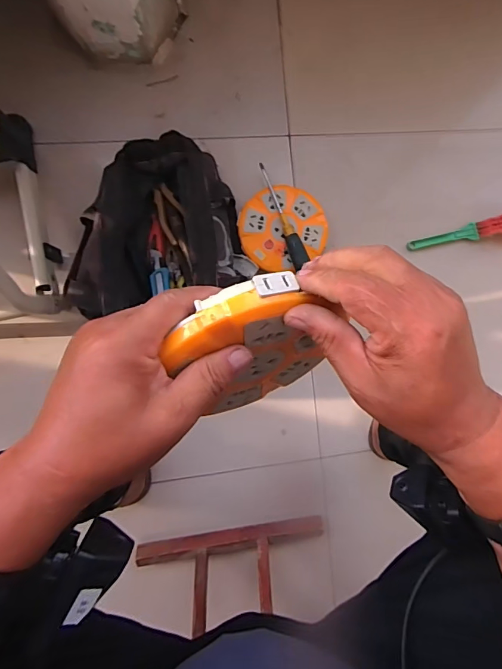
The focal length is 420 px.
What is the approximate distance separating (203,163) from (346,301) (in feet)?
1.721

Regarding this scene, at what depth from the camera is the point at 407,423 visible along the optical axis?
227 mm

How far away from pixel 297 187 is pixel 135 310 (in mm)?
559

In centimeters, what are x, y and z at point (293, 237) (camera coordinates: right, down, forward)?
(7.8, -17.0, 71.0)

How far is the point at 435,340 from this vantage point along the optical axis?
7.91 inches

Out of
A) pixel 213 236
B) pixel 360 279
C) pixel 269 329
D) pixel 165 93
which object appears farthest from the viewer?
pixel 165 93

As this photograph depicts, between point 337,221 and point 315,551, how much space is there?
1.946 ft

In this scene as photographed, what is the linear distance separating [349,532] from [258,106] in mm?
780

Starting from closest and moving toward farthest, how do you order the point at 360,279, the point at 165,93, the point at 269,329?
the point at 360,279 → the point at 269,329 → the point at 165,93

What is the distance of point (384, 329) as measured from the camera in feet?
0.690

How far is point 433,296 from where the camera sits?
21.0cm

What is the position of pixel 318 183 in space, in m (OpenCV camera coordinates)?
(0.131, -0.287, 0.759)

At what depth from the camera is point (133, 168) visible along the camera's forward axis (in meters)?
0.677

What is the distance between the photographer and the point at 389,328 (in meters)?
0.208

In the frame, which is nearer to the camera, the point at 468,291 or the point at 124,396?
the point at 124,396

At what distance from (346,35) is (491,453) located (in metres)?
0.805

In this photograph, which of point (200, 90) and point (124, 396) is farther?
point (200, 90)

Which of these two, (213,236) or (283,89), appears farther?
(283,89)

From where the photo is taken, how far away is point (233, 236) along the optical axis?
2.419 feet

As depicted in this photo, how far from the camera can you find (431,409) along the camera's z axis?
0.707 feet

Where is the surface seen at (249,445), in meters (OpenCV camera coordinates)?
(0.005, 0.198, 0.788)

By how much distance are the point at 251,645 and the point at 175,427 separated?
0.247 m

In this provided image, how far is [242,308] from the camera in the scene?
0.245 meters
